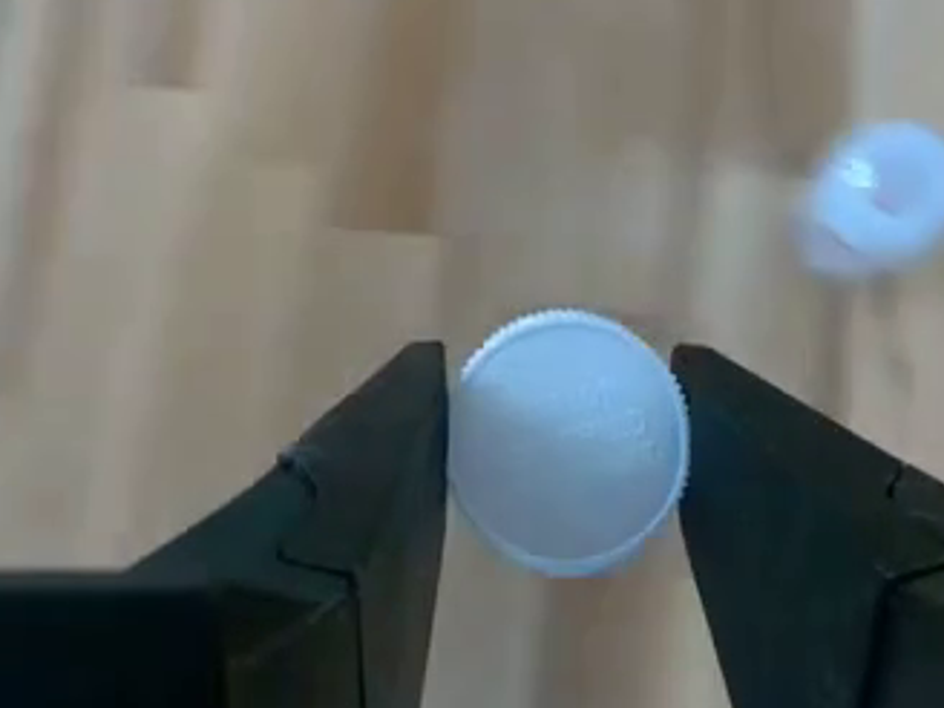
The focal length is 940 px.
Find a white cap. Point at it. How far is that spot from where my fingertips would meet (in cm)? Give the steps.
Where the fingertips would meet: pixel (576, 392), depth ≈ 11.0 cm
White cap: pixel (571, 410), depth ≈ 9.6 cm
Ahead = object depth - fingertip depth = 9.6 - 11.0 = -1.4 cm
Right of the fingertips ≈ -0.2 cm
Down from the fingertips ≈ -0.1 cm
Total distance = √(ahead² + right² + down²) = √((-1.4)² + (-0.2)² + (-0.1)²) = 1.4 cm
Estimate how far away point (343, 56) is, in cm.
32.0
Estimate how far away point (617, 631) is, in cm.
27.3
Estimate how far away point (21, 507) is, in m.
0.297
